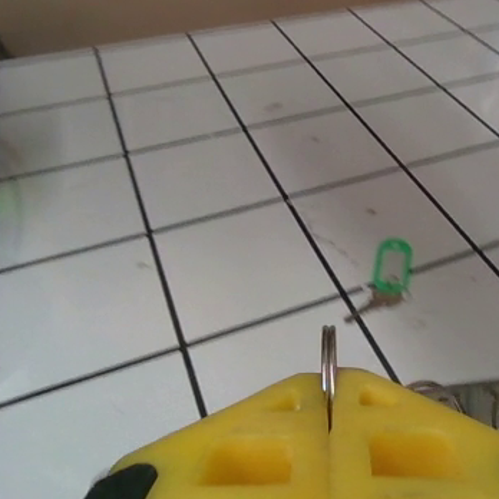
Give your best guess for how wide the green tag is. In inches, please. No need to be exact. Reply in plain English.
To fit around the green tag, the fingers should spread 1 inch.
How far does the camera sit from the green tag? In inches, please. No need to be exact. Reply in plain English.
The camera sees the green tag at a depth of 14 inches.
